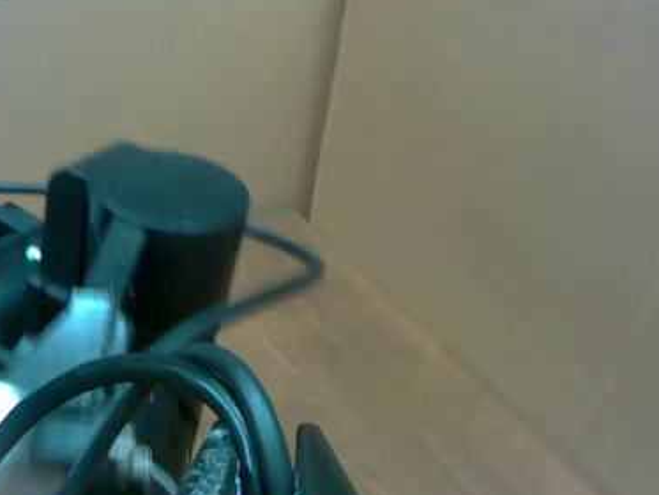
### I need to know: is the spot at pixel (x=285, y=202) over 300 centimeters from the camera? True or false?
False

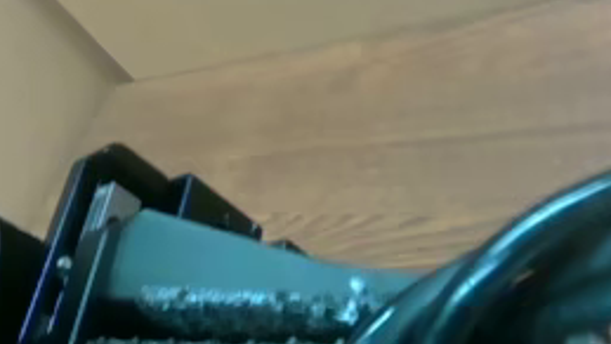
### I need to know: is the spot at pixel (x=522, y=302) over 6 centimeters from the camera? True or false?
True

